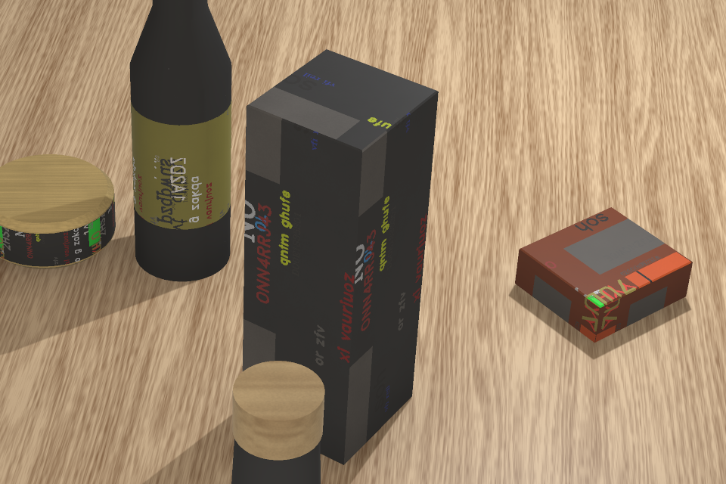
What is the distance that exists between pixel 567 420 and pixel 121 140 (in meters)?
0.40

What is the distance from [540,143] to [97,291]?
0.34m

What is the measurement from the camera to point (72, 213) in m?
1.12

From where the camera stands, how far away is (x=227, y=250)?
1.14 meters

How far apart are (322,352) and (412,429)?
0.09 m

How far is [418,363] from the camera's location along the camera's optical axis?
3.537 ft

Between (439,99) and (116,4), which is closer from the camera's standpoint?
(439,99)

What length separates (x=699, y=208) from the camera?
1225 millimetres

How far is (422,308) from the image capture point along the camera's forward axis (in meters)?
1.12

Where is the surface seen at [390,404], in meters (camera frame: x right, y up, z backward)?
(0.016, -0.092, -1.029)

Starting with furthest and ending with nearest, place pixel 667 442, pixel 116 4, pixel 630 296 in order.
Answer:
pixel 116 4, pixel 630 296, pixel 667 442

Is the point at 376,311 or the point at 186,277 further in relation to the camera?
the point at 186,277

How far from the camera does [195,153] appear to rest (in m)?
1.08

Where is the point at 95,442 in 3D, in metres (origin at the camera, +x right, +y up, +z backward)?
(-0.148, -0.111, -1.009)

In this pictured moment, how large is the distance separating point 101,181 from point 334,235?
0.28m

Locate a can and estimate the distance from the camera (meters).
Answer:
[54, 211], 1.124 meters

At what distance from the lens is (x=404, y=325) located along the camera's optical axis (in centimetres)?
100.5

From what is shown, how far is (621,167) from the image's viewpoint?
1260mm
